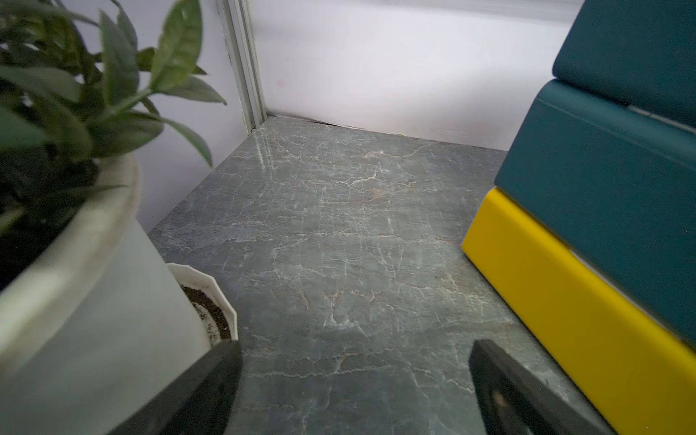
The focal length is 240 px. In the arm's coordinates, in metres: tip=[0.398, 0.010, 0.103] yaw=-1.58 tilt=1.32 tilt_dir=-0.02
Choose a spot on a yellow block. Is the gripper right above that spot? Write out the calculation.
Yellow block: at (632, 367)
Going straight down, the gripper lands at: (345, 413)
Gap right in the picture: about 0.156 m
Gap up in the picture: about 0.010 m
Picture right, in the arm's axes = (cos(yaw), sin(yaw)) = (cos(-1.58), sin(-1.58)) = (-0.009, -1.000)
Picture up, in the arm's axes = (-sin(yaw), cos(yaw)) = (1.000, -0.009)
Move = gap right * picture right + gap up * picture up = 0.156 * (-0.009, -1.000) + 0.010 * (1.000, -0.009) = (0.009, -0.156) m
New position = tip + move = (0.398, 0.010) + (0.009, -0.156) = (0.407, -0.146) m
Length of the move = sqrt(0.009^2 + (-0.156)^2) = 0.156 m
Lined up (within 0.02 m)? 0.156 >= 0.02, so no
